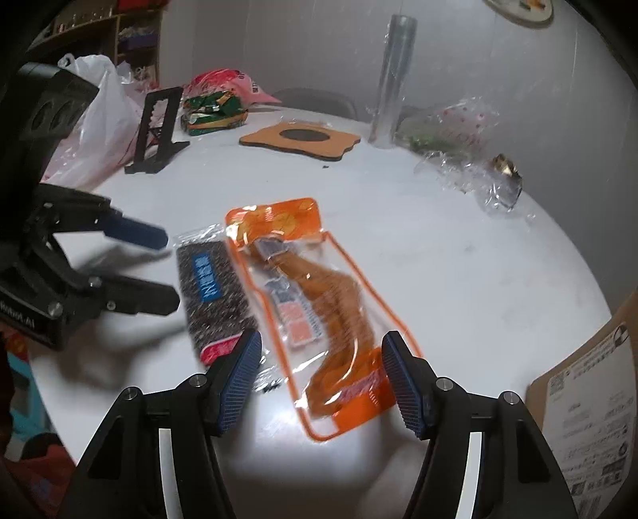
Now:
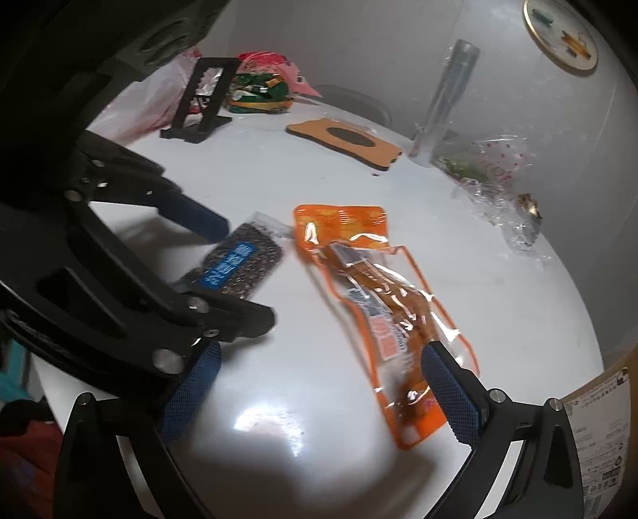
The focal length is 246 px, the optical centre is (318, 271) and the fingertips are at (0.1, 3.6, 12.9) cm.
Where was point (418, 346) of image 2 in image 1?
[338, 330]
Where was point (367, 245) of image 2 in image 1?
[295, 236]
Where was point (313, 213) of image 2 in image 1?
[243, 215]
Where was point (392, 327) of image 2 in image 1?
[309, 312]
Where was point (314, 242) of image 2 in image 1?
[244, 241]
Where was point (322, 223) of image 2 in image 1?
[252, 222]
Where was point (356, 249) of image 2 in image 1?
[283, 242]
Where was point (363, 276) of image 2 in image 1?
[283, 267]
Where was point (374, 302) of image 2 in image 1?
[292, 290]
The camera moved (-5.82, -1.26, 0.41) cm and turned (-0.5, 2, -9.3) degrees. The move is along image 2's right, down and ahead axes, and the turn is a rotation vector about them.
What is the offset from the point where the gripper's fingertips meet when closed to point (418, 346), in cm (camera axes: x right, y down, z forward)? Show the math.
Same point in image 1: (338, 330)
Lens distortion: too large to triangulate
Depth ≈ 13.7 cm
Right of the camera ≈ 6.2 cm
Down from the camera ≈ 4.6 cm
From the fingertips = (right, down, depth) − fingertips = (6.2, 4.6, 13.7) − (0.1, 3.6, 12.9) = (6.1, 1.0, 0.8) cm
Would closing now pinch that exact spot? no
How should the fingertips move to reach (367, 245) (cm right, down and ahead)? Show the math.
Same point in image 1: (295, 236)
Lens distortion: small
Corrected for the turn = (295, 236) rotated by (0.5, -2, 9.3) degrees = (292, 230)
Disparity in x = 292 − 367 = -75 px
Pixels from centre = 292 − 318 = -26 px
Depth = (focal length × move right − pixels from centre × move ahead) / disparity = (246 × (-5.82) − (-26) × 0.41) / (-75) = (-1431.72 − (-10.66)) / (-75) = -1421.06 / (-75) = 18.9 cm
Right of the camera = (x − centre x) × depth / focal length = (367 − 318) × 18.9 / 246 = 3.8 cm
Down from the camera = (y − centre y) × depth / focal length = (245 − 271) × 18.9 / 246 = -2.0 cm
From the fingertips = (right, down, depth) − fingertips = (3.8, -2.0, 18.9) − (0.1, 3.6, 12.9) = (3.7, -5.6, 6.0) cm
Would closing now pinch that exact spot? no
